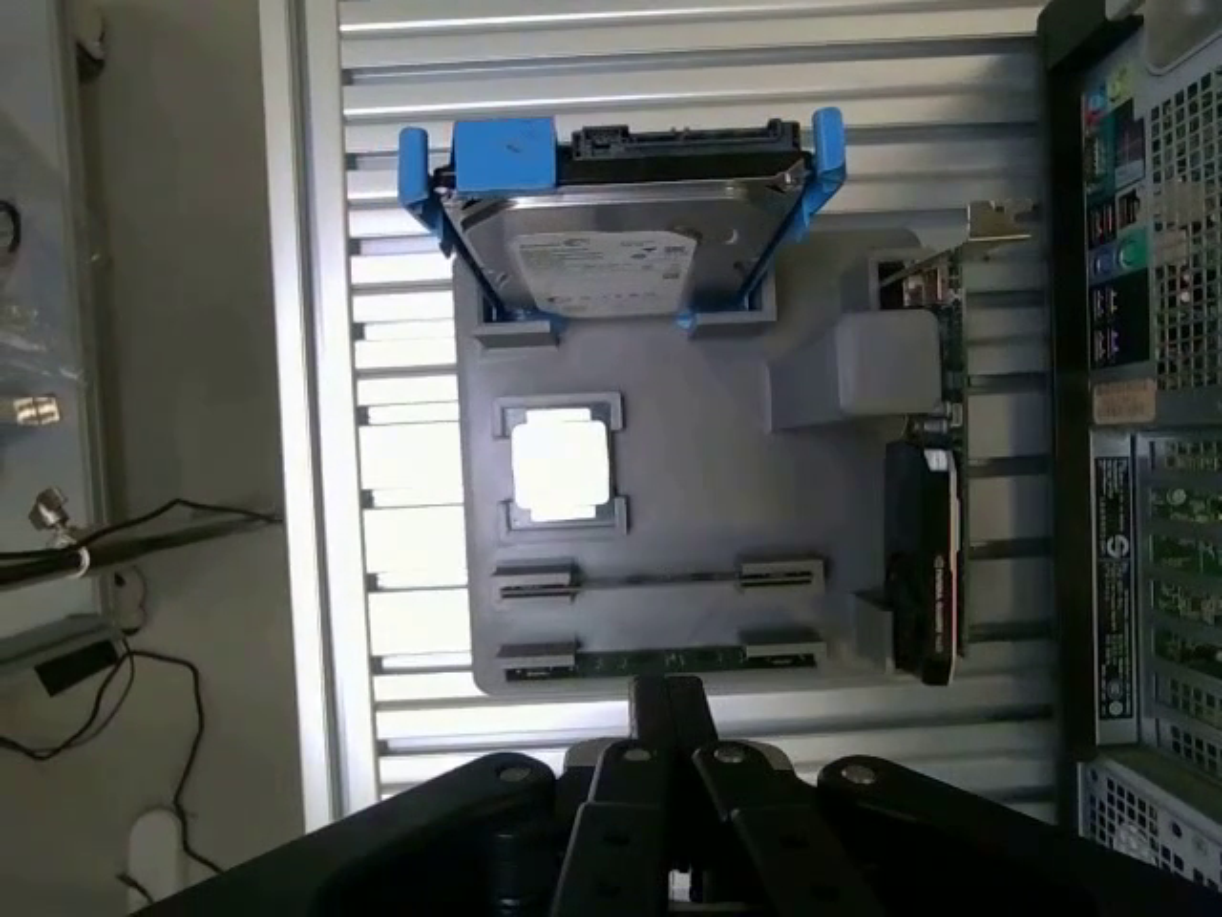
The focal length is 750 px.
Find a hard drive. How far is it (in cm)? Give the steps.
Pixel: (608, 224)
Edges: (427, 223), (818, 211)
Span in pixels = sqrt((818 - 427)^2 + (223 - 211)^2) = 391 px
True span: about 11.2 cm
Depth = focal length * true span / span in pixels = 750 * 11.2 / 391 = 21.5 cm
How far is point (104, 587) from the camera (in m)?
1.11
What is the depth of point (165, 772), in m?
1.25
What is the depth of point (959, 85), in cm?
35.4
